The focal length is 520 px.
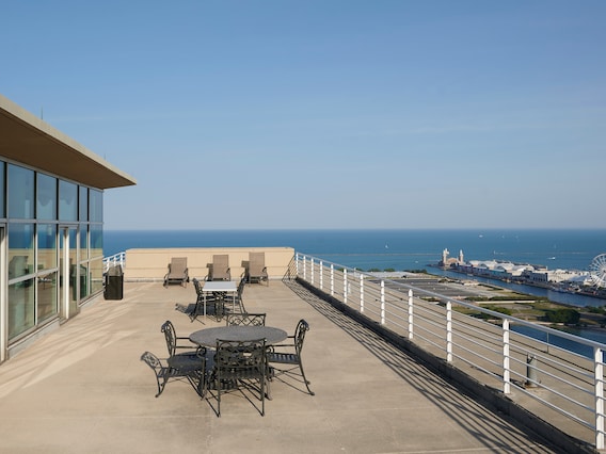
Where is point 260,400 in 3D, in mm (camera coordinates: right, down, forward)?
(-441, 1808, 5385)

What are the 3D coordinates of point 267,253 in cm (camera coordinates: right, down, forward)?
(-125, 91, 1796)

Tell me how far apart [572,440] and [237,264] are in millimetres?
14359

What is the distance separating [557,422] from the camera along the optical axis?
430 centimetres

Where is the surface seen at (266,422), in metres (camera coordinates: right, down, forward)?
(-0.34, 1.79, 4.72)

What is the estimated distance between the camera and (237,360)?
5.17 meters

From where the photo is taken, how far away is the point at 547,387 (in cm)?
490

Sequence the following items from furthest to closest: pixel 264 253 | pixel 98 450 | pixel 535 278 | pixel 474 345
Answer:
pixel 535 278 > pixel 264 253 > pixel 474 345 > pixel 98 450

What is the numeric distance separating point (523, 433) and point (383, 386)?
173cm

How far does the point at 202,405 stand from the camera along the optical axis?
518 centimetres

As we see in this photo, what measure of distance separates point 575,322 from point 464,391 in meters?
26.3

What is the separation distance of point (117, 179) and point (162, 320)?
343 cm

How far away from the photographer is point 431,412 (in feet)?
16.4

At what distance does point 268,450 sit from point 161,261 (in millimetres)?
14095

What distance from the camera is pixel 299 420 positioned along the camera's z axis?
15.7ft

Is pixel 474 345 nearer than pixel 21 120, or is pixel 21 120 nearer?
pixel 21 120

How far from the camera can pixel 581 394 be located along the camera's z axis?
5.15 metres

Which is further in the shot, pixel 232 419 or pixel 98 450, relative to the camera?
pixel 232 419

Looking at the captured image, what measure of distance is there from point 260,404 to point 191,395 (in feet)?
2.66

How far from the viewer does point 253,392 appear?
5617 mm

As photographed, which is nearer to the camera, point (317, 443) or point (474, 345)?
point (317, 443)

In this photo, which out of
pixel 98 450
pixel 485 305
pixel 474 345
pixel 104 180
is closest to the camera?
pixel 98 450

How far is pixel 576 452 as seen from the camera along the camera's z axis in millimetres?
3834
